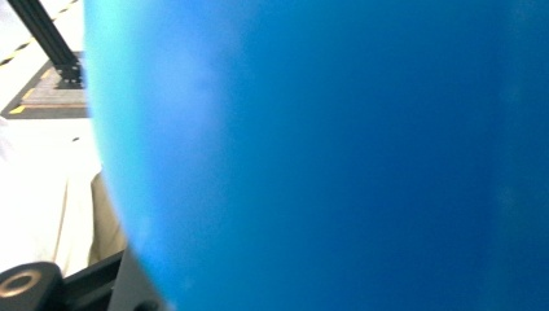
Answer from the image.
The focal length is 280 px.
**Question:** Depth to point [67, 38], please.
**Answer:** The depth is 188.3 cm.

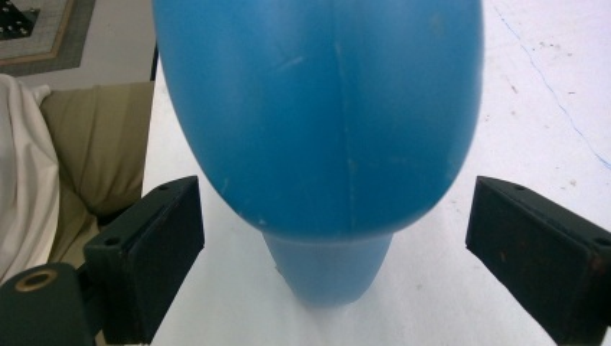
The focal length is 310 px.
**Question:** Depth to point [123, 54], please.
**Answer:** The depth is 114.0 cm.

